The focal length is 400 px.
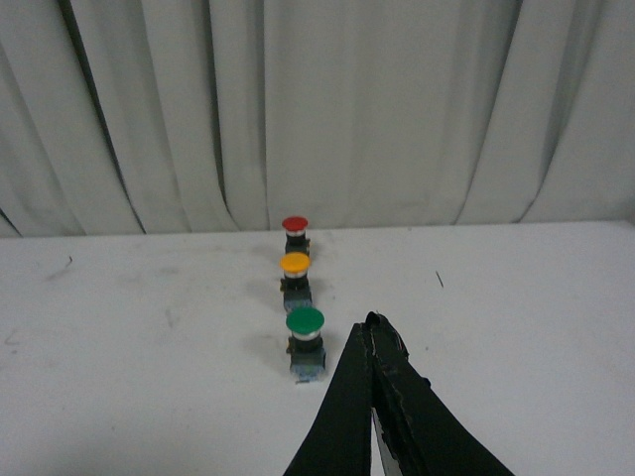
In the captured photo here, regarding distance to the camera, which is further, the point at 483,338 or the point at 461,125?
the point at 461,125

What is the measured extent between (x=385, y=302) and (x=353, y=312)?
4.8cm

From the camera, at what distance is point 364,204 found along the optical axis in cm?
67.4

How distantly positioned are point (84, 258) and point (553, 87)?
764 millimetres

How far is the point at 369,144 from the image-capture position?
0.61 m

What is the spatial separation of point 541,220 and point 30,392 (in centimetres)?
78.4

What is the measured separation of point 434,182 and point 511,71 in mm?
191

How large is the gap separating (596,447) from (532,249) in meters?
0.35

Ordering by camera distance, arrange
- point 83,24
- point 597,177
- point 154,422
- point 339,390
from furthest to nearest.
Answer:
point 597,177
point 83,24
point 154,422
point 339,390

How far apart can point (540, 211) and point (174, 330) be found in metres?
0.62

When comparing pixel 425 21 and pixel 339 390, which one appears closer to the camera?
pixel 339 390

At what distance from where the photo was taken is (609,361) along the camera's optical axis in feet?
1.43

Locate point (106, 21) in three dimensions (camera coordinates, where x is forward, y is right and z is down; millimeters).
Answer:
(505, -273, -287)

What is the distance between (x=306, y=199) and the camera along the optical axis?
2.184 ft

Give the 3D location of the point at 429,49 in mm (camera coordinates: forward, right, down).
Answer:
(529, 150, -262)

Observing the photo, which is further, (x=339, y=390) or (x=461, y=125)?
(x=461, y=125)

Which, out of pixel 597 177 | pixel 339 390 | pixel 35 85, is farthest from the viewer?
pixel 597 177

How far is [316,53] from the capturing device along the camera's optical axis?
0.53 metres

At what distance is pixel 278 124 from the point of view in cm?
58.1

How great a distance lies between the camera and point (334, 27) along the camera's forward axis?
20.18 inches

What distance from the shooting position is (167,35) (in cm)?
50.8

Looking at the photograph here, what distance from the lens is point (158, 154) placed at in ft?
2.01

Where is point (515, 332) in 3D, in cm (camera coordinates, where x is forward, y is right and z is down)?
(47.6, 23.9, 10.9)
